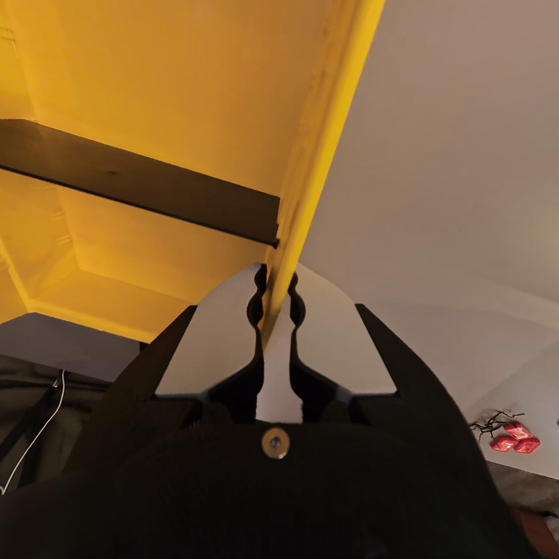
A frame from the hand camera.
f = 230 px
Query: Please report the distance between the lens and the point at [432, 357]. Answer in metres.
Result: It's 0.247 metres away.
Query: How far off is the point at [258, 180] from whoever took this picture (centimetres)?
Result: The camera is 16.9 centimetres from the point at [258, 180].
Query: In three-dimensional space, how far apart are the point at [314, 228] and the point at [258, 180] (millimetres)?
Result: It's about 57 millimetres.
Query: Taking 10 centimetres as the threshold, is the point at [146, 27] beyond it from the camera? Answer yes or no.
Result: yes
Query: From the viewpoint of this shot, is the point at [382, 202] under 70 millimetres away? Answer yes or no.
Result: no
